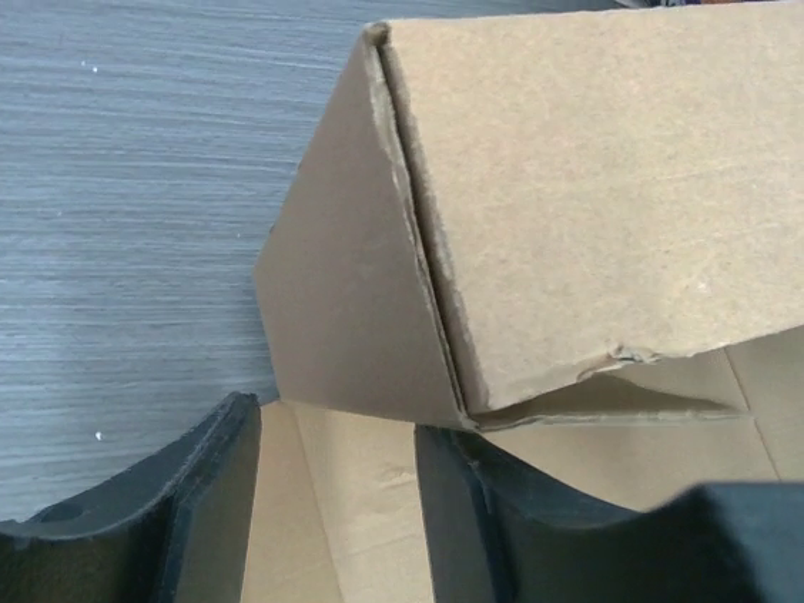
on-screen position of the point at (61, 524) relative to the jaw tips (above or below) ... below
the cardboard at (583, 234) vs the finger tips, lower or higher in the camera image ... higher
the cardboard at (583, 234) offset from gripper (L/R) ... 4.4 cm to the right
